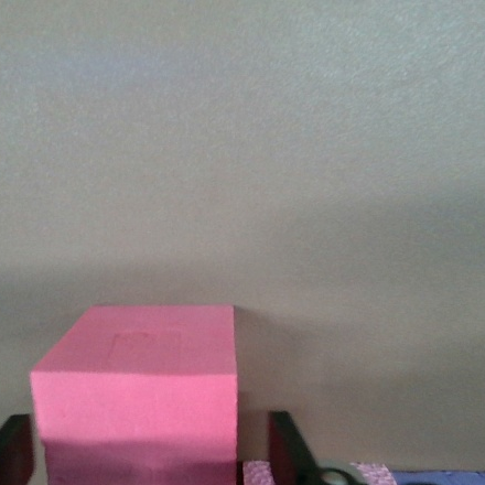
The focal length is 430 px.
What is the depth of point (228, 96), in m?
0.156
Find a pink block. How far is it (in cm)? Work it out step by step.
Location: (135, 391)
Endpoints: (36, 417), (236, 417)
Size in the image = 236 - 36 = 200 px
Actual size ≈ 5.7 cm
Distance from the camera = focal length * actual size / size in the image = 430 * 5.7 / 200 = 12.3 cm
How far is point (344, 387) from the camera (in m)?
0.173
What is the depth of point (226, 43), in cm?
15.3
